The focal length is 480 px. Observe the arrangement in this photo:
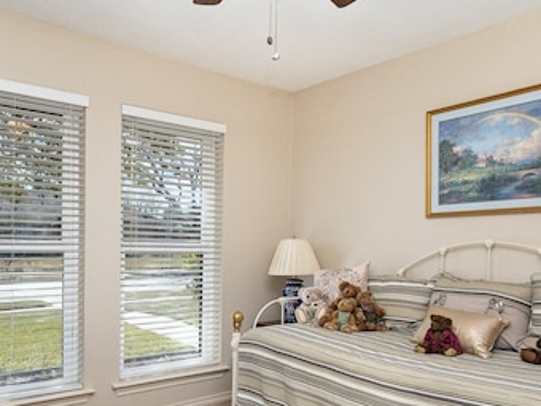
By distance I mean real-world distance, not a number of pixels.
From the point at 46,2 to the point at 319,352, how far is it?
7.77 ft

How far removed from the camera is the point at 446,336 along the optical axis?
2312 millimetres

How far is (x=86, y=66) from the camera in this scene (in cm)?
303

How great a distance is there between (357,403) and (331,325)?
29.9 inches

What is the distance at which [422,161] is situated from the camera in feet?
10.6

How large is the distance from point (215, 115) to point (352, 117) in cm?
103

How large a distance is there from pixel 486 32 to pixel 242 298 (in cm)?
241

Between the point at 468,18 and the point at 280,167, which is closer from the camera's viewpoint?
the point at 468,18

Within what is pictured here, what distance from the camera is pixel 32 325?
8.94 feet

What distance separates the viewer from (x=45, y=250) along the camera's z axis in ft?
9.12

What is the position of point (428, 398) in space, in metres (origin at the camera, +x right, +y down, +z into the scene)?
(0.63, 0.79, 1.88)

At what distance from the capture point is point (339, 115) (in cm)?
379

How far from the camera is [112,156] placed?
121 inches

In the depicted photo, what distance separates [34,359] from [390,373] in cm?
207

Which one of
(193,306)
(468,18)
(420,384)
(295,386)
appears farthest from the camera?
(193,306)

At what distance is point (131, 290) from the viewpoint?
314cm

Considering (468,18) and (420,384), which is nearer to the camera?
(420,384)

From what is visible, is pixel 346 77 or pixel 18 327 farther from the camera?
pixel 346 77

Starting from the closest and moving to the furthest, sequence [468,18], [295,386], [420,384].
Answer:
[420,384] < [295,386] < [468,18]

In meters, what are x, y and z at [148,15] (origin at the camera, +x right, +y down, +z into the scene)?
(-0.70, -1.06, 2.78)

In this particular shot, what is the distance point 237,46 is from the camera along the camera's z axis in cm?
322

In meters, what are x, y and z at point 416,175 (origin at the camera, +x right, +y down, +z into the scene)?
(0.96, -0.17, 3.27)

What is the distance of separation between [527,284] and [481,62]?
4.37ft
